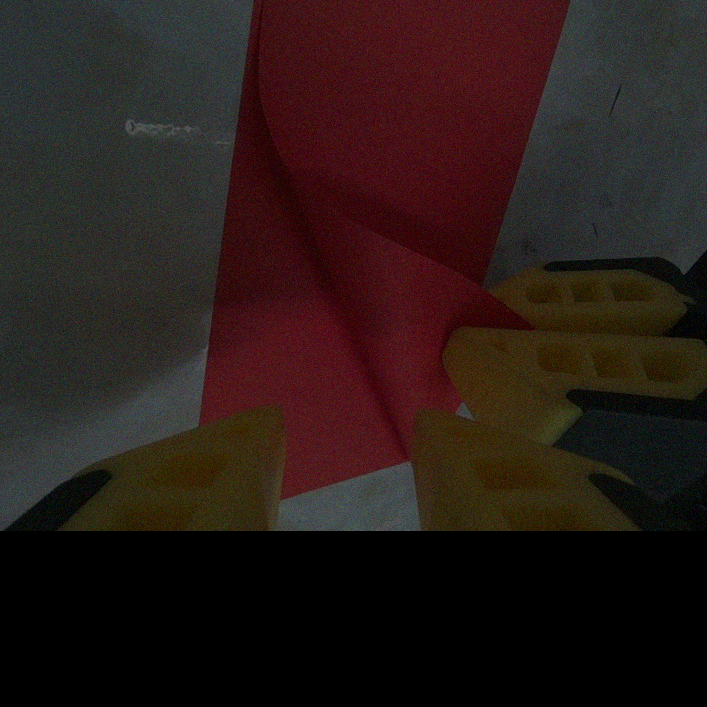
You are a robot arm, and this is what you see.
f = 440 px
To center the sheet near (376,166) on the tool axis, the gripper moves 7 mm right and 45 mm up.
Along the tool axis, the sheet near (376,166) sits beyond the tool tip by 51 mm.
